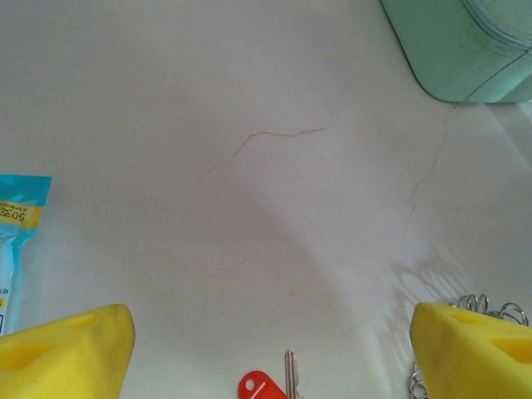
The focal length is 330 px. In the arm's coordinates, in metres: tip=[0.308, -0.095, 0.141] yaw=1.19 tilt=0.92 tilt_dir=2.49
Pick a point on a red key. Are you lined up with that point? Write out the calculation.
Red key: at (255, 386)
Spot straight below the gripper: (205, 334)
Error right in the image: about 0.033 m
Error up in the image: about -0.030 m
Image right, in the arm's axes = (cos(yaw), sin(yaw)) = (cos(1.19), sin(1.19)) = (0.372, 0.928)
Image up, in the arm's axes = (-sin(yaw), cos(yaw)) = (-0.928, 0.372)
Move = error right * image right + error up * image up = 0.033 * (0.372, 0.928) + (-0.030) * (-0.928, 0.372) = (0.040, 0.019) m
Goal = tip + move = (0.308, -0.095) + (0.040, 0.019) = (0.348, -0.076) m
Distance to move = sqrt(0.040^2 + 0.019^2) = 0.044 m
Lined up (within 0.02 m)? 0.044 >= 0.02, so no
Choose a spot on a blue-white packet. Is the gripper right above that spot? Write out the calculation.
Blue-white packet: at (22, 193)
Spot straight below the gripper: (205, 334)
Error right in the image: about -0.113 m
Error up in the image: about 0.073 m
Image right, in the arm's axes = (cos(yaw), sin(yaw)) = (cos(1.19), sin(1.19)) = (0.372, 0.928)
Image up, in the arm's axes = (-sin(yaw), cos(yaw)) = (-0.928, 0.372)
Move = error right * image right + error up * image up = -0.113 * (0.372, 0.928) + 0.073 * (-0.928, 0.372) = (-0.110, -0.078) m
Goal = tip + move = (0.308, -0.095) + (-0.110, -0.078) = (0.198, -0.173) m
Distance to move = sqrt((-0.110)^2 + (-0.078)^2) = 0.135 m
Lined up (within 0.02 m)? 0.135 >= 0.02, so no
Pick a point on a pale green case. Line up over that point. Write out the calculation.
Pale green case: at (466, 47)
Spot straight below the gripper: (205, 334)
Error right in the image: about 0.216 m
Error up in the image: about 0.248 m
Image right, in the arm's axes = (cos(yaw), sin(yaw)) = (cos(1.19), sin(1.19)) = (0.372, 0.928)
Image up, in the arm's axes = (-sin(yaw), cos(yaw)) = (-0.928, 0.372)
Move = error right * image right + error up * image up = 0.216 * (0.372, 0.928) + 0.248 * (-0.928, 0.372) = (-0.150, 0.293) m
Goal = tip + move = (0.308, -0.095) + (-0.150, 0.293) = (0.158, 0.198) m
Distance to move = sqrt((-0.150)^2 + 0.293^2) = 0.329 m
Already lined up (within 0.02 m)? 0.329 >= 0.02, so no
